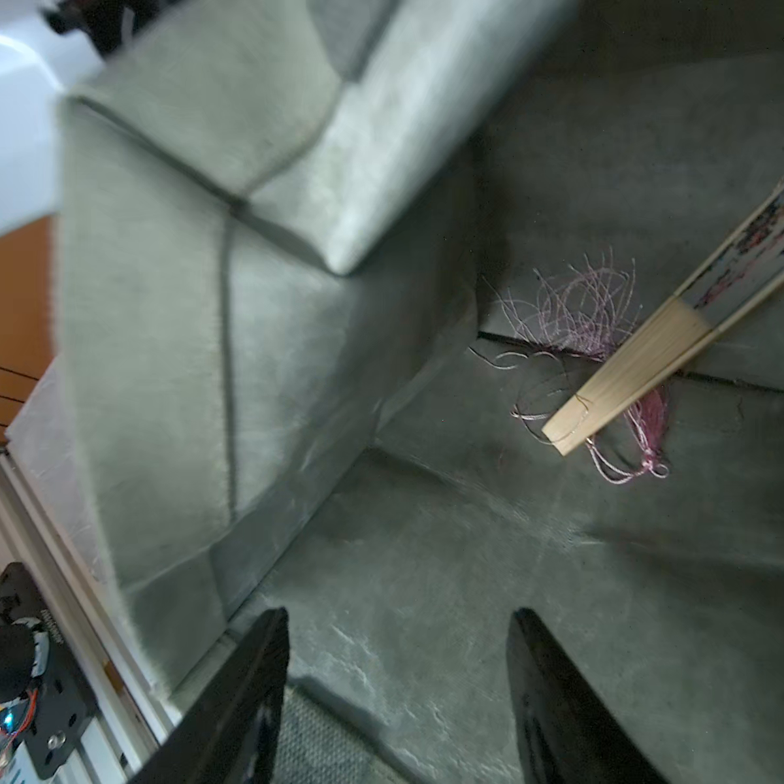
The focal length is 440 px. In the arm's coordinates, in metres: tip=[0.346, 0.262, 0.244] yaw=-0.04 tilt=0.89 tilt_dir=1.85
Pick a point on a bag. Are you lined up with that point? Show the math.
Bag: pixel (462, 598)
Going straight down, the gripper lands at: (501, 601)
Error right in the image ~ -0.017 m
Error up in the image ~ 0.000 m
Image right, in the arm's axes = (cos(yaw), sin(yaw)) = (cos(-0.04), sin(-0.04)) = (0.999, -0.040)
Image up, in the arm's axes = (-sin(yaw), cos(yaw)) = (0.040, 0.999)
Move = error right * image right + error up * image up = -0.017 * (0.999, -0.040) + 0.000 * (0.040, 0.999) = (-0.017, 0.001) m
Goal = tip + move = (0.346, 0.262) + (-0.017, 0.001) = (0.329, 0.263) m
Distance to move = sqrt((-0.017)**2 + 0.001**2) = 0.017 m
Lined up (within 0.02 m)? 0.017 < 0.02, so yes
